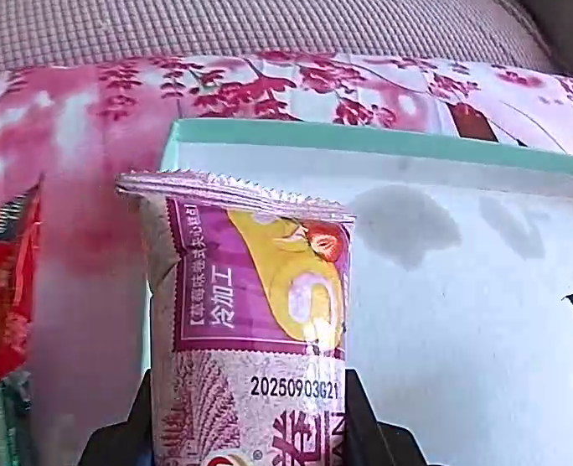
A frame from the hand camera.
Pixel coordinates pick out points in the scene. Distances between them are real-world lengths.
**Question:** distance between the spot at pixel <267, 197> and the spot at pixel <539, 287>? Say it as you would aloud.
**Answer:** nineteen centimetres

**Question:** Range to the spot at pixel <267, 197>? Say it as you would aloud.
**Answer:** eleven centimetres

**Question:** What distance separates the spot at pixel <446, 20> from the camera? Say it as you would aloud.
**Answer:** forty-one centimetres

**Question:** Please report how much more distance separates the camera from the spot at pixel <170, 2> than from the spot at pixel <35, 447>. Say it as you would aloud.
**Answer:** nineteen centimetres

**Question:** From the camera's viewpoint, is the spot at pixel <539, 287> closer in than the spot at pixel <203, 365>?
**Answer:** nope

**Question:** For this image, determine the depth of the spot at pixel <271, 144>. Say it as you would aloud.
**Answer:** twenty-four centimetres

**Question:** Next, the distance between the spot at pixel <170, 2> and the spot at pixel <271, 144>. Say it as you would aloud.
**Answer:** eighteen centimetres

